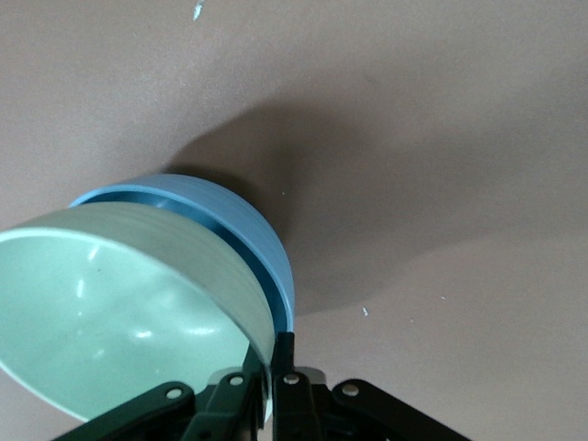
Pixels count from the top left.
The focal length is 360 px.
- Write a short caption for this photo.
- A robot gripper at the rim of a pale green container nested with a blue one.
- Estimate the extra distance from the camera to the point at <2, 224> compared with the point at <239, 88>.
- 3.9in
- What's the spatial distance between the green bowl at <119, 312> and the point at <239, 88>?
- 5.2in
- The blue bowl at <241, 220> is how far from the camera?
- 6.3in
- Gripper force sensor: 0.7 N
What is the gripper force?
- The gripper force reads 0.7 N.
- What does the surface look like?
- It is a plain, smooth, greyish-beige surface with a few tiny light specks.
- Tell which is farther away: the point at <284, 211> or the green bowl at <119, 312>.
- The point at <284, 211>
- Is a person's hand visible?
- No, there is no hand in view.
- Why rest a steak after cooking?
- Resting helps the meat keep more of its juices when it is cut.
